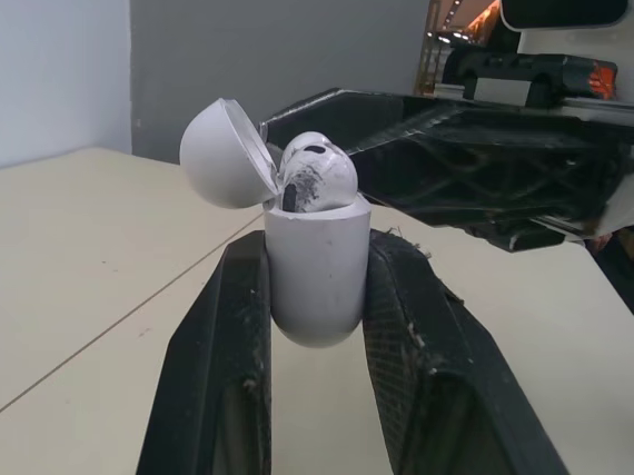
Suppose the lid gets nudged to the left in the picture; would it end up more centred?

no

Is a small rightward camera yaw a good way to centre the lid?

no

